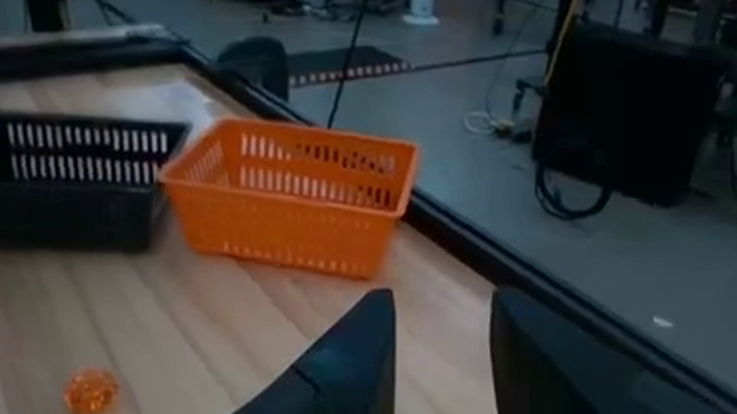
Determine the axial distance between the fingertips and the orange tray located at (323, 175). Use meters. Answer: 0.363 meters.
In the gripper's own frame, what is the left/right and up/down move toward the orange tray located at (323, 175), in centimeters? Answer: 5.4 centimeters left, 8.7 centimeters down.
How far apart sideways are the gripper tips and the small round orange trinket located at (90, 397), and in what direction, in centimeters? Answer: 14.7 centimeters left.
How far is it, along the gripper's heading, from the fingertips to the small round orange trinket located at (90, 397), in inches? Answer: 5.9 inches.
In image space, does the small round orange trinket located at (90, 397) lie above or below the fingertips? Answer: Below.
